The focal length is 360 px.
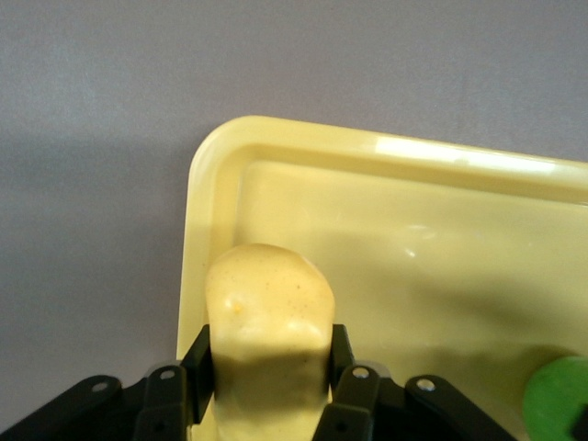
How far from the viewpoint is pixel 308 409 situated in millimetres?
128

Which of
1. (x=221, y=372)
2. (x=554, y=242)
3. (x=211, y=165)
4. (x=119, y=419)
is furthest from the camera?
(x=554, y=242)

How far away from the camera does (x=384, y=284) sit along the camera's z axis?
233 millimetres

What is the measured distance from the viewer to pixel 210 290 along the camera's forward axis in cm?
13.2

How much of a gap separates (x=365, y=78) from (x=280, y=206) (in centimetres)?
9.2

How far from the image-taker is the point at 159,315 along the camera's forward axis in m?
0.241

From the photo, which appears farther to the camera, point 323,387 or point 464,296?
point 464,296

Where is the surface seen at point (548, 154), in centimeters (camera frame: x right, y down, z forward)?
(15.7, -4.3, 22.0)

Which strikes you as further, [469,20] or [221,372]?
[469,20]

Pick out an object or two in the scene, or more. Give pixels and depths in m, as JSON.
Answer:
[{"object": "matte oblong potato", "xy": [270, 322], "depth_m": 0.120}]

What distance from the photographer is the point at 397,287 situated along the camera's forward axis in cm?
23.4

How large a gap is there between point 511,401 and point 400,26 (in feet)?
0.848

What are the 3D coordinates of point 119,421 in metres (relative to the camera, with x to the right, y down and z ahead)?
(-0.052, 0.058, 0.104)

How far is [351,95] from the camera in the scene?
214mm

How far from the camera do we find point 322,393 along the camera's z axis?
12.8 centimetres

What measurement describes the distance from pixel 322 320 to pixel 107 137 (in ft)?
0.590

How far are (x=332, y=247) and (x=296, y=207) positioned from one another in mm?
35

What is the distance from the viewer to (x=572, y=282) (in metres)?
0.231
